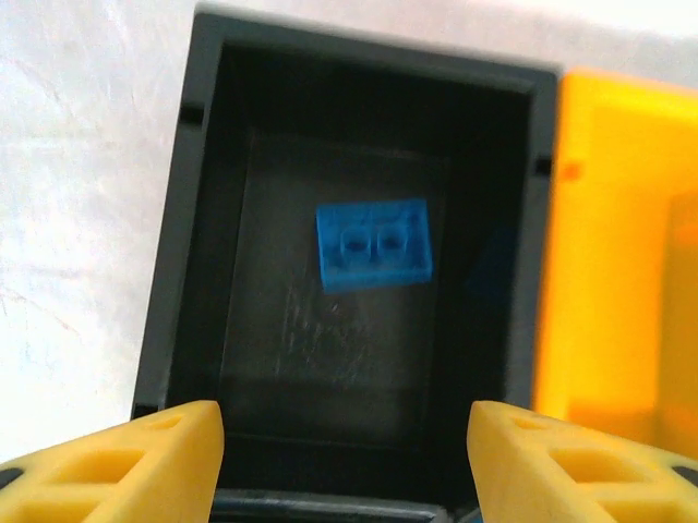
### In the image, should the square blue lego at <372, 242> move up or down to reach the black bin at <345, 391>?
down

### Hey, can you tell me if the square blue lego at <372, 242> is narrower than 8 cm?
Yep.

